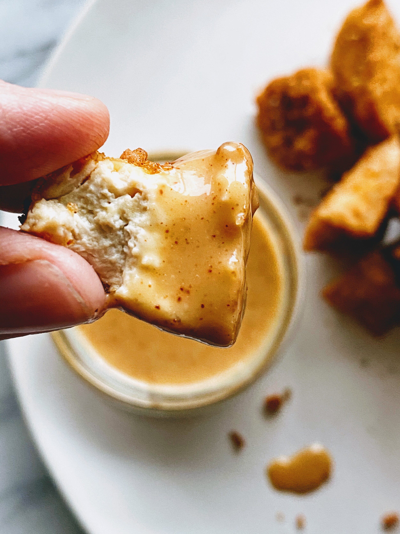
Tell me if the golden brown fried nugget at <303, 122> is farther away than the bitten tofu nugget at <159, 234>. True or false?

True

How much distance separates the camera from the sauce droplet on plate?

8.3 inches

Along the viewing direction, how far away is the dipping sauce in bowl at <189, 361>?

8.1 inches

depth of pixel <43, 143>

5.9 inches

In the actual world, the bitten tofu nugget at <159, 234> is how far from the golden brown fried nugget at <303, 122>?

3.1 inches

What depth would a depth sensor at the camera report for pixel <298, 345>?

8.4 inches

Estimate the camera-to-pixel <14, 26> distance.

8.9 inches

